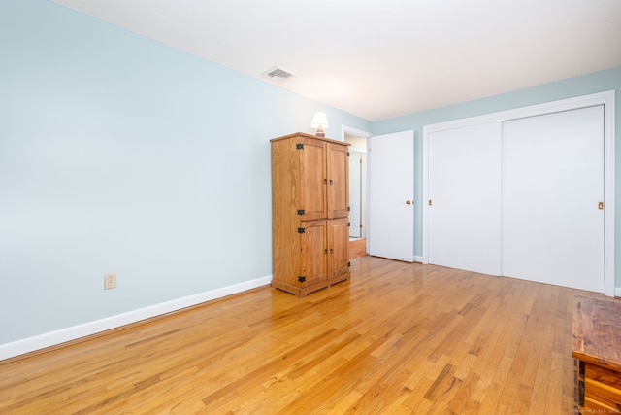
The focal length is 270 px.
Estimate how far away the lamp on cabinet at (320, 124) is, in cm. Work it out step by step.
Endpoints: (319, 111), (319, 136)
Actual span ~ 31.0 cm
Span in the image = 136 - 111 = 25 px
Distance = focal length * actual span / span in the image = 270 * 31.0 / 25 = 334.8 cm
